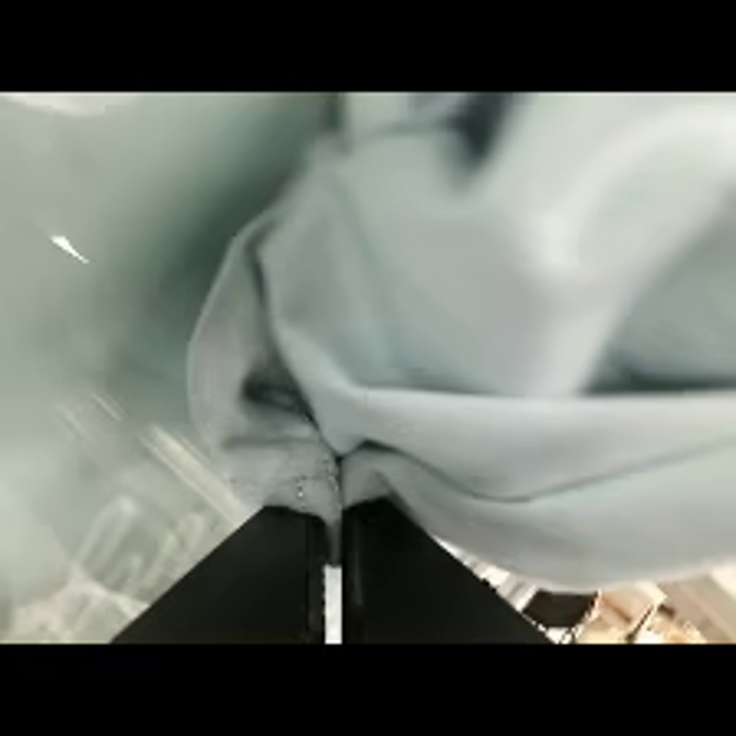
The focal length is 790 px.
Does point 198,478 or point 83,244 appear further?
point 198,478

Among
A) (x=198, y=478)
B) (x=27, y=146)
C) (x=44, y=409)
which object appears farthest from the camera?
(x=198, y=478)

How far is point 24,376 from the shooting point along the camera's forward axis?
13.3 cm

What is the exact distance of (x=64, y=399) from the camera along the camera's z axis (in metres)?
0.143

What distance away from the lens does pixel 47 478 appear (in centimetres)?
15.1

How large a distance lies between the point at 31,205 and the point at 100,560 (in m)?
0.093

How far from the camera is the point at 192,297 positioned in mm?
154

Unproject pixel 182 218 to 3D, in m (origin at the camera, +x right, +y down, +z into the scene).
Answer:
(-0.028, -0.029, 0.140)

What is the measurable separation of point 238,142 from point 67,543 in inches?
3.57

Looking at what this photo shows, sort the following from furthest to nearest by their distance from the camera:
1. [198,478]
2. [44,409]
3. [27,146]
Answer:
[198,478] > [44,409] > [27,146]

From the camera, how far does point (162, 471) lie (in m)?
0.179

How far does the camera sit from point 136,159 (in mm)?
125

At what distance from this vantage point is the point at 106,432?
15.7cm

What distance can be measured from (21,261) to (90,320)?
0.064ft

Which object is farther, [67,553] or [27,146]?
[67,553]

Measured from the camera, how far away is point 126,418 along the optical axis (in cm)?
15.9

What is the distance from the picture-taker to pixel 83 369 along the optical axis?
0.143 metres

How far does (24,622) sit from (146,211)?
0.097 meters

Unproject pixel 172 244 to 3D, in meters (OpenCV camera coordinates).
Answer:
(-0.031, -0.024, 0.142)

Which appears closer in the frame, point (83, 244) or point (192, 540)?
point (83, 244)

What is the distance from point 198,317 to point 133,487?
4.3 centimetres

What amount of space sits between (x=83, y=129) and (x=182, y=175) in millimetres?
22

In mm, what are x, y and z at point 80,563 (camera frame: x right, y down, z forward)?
(-58, 41, 175)
